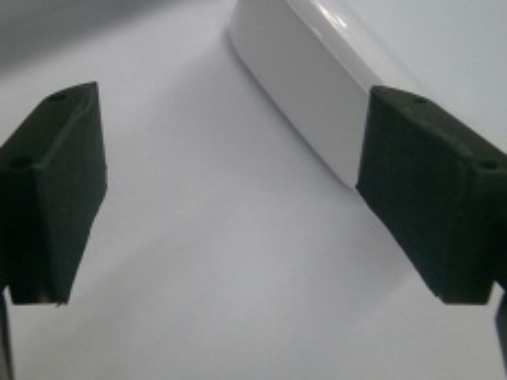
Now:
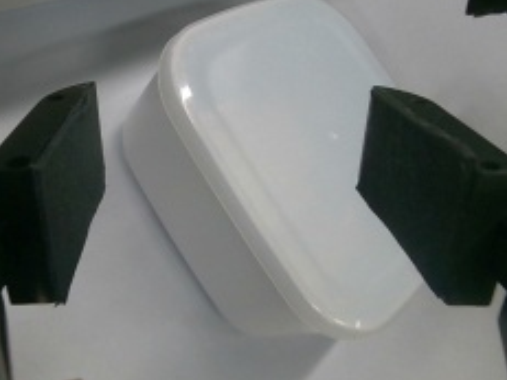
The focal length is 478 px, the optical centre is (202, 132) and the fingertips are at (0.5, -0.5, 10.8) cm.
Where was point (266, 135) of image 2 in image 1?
out of view
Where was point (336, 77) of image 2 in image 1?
out of view
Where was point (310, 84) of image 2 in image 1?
out of view
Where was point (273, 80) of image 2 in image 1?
out of view
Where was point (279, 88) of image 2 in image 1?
out of view
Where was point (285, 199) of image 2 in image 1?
[393, 42]
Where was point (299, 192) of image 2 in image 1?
[407, 36]
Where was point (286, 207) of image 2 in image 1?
[395, 48]
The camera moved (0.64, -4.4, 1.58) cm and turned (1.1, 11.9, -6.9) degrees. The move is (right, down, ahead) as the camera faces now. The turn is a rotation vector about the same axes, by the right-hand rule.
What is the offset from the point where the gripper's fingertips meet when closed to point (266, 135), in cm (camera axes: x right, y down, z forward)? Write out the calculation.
Same point in image 1: out of view, so can't triangulate
Estimated depth ~ 16.7 cm
Right of the camera = (x - centre x) * depth / focal length = (266 - 202) * 16.7 / 478 = 2.2 cm
Down from the camera = (y - centre y) * depth / focal length = (135 - 132) * 16.7 / 478 = 0.1 cm
Offset = (right, down, depth) - fingertips = (2.2, 0.1, 16.7) - (0.5, -0.5, 10.8) = (1.7, 0.6, 5.9) cm
Between the fingers? no
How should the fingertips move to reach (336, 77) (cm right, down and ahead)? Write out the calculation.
Same point in image 1: out of view, so can't triangulate
Estimated depth ~ 20.0 cm
Right of the camera = (x - centre x) * depth / focal length = (336 - 202) * 20.0 / 478 = 5.6 cm
Down from the camera = (y - centre y) * depth / focal length = (77 - 132) * 20.0 / 478 = -2.3 cm
Offset = (right, down, depth) - fingertips = (5.6, -2.3, 20.0) - (0.5, -0.5, 10.8) = (5.1, -1.8, 9.2) cm
Between the fingers? no
